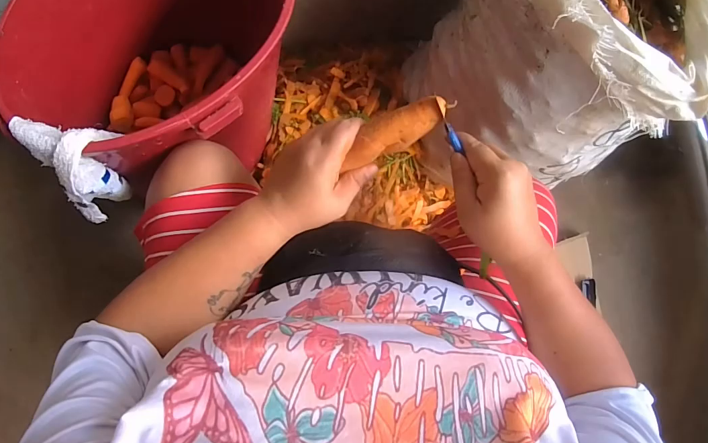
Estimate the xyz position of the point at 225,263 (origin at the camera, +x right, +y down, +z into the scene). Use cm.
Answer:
(-11.9, 3.9, 36.8)

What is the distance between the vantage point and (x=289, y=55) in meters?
0.969

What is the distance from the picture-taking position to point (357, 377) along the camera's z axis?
24.9 cm

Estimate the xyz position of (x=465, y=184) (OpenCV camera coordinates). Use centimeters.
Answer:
(10.3, -3.4, 36.8)

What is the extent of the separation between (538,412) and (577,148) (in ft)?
1.759

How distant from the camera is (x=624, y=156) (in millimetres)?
1137

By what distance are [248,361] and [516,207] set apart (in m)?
0.256

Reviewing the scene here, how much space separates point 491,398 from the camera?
0.239 m

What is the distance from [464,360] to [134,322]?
0.935 feet

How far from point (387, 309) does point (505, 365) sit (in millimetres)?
114

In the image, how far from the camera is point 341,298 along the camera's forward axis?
13.68 inches

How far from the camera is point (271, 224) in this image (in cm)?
39.1

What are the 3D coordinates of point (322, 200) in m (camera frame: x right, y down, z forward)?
(-0.030, -0.020, 0.391)

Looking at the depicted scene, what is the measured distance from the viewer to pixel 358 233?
426 mm

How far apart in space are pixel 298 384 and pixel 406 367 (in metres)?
0.070

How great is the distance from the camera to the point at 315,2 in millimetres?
863

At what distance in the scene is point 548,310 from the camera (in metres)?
0.352
